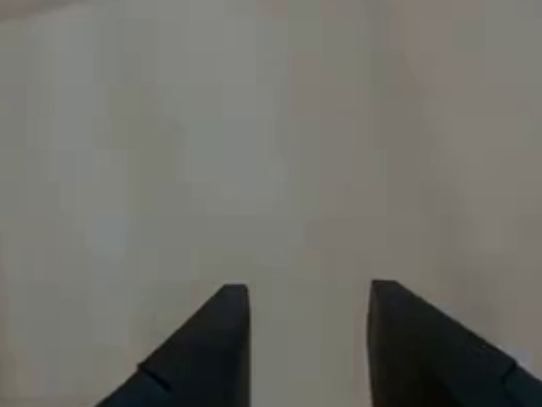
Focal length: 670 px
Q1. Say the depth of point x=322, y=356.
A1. In camera coordinates, point x=322, y=356 has a depth of 187 mm.

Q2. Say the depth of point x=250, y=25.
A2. In camera coordinates, point x=250, y=25 has a depth of 197 mm.

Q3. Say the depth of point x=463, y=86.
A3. In camera coordinates, point x=463, y=86 has a depth of 194 mm.

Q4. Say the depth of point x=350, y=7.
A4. In camera coordinates, point x=350, y=7 has a depth of 197 mm.

